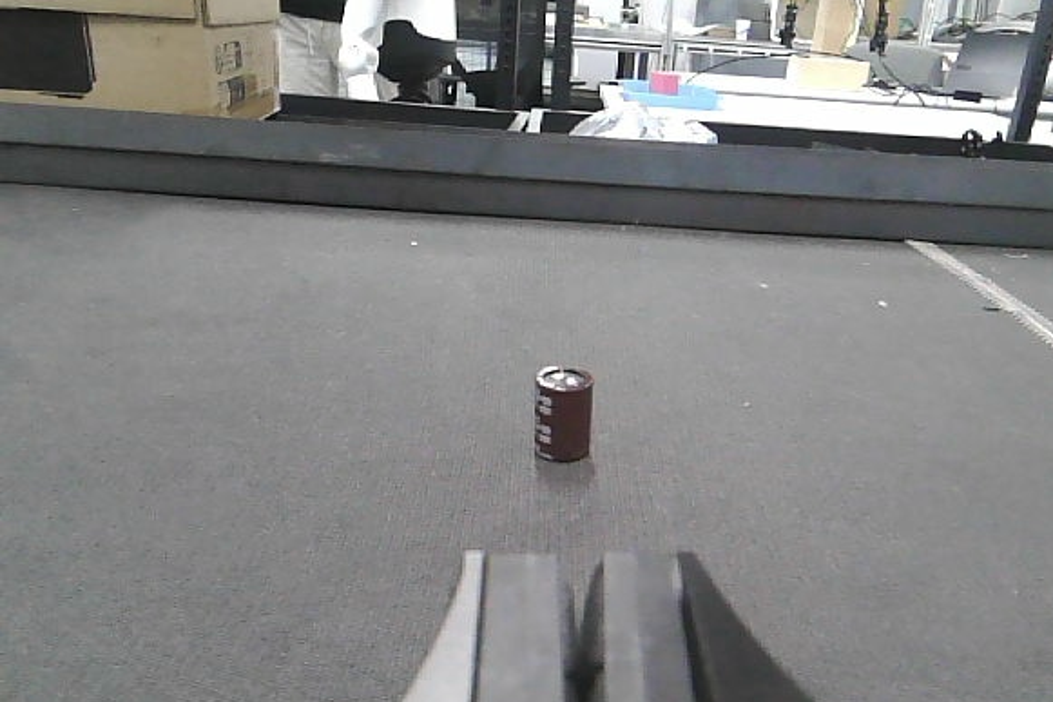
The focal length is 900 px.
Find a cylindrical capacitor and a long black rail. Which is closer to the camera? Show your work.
Cylindrical capacitor: pixel (564, 416), depth ≈ 44.7 cm
Long black rail: pixel (546, 149), depth ≈ 88.7 cm
Comparison: 44.7 < 88.7
Answer: cylindrical capacitor
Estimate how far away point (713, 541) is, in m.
0.403
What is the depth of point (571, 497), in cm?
42.8
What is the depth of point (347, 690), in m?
0.308
